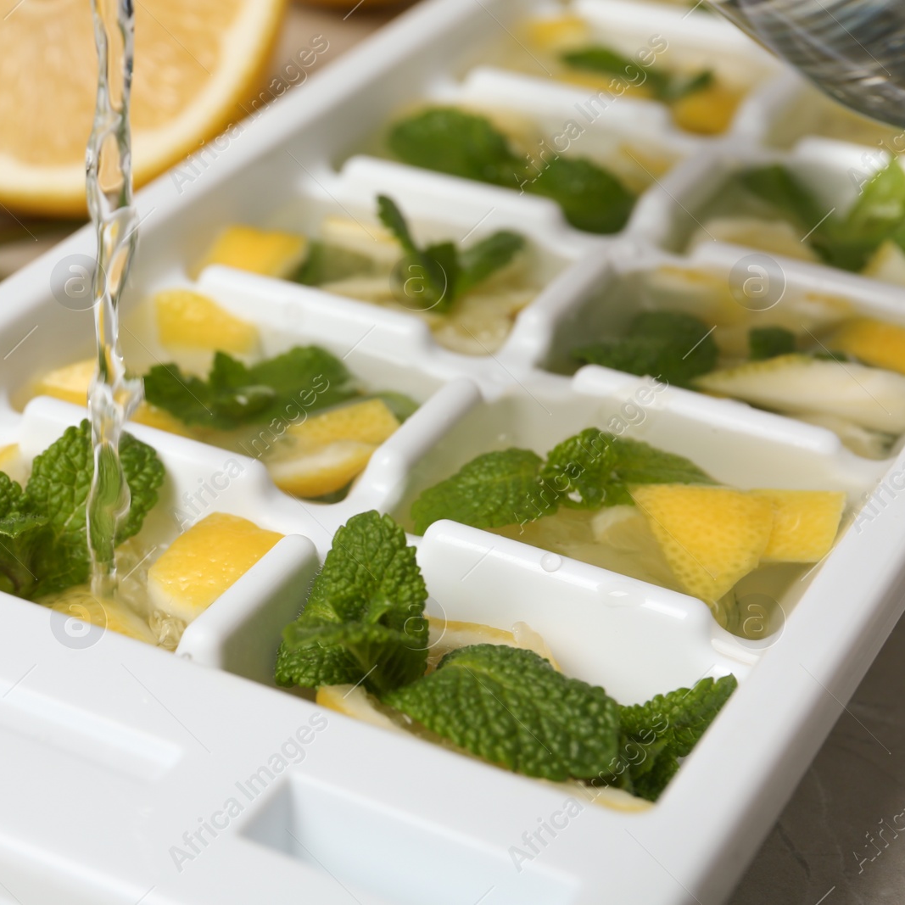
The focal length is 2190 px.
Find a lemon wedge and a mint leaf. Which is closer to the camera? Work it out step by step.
Lemon wedge: at (79, 395), depth ≈ 26.7 cm
Mint leaf: at (511, 167), depth ≈ 31.9 cm
Comparison: 26.7 < 31.9
Closer to the camera: lemon wedge
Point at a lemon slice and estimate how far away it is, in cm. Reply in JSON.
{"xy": [481, 635], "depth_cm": 23.3}
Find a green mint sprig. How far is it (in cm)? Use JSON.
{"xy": [479, 678], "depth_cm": 21.8}
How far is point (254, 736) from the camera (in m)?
0.210
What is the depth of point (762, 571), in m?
0.250
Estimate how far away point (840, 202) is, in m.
0.317
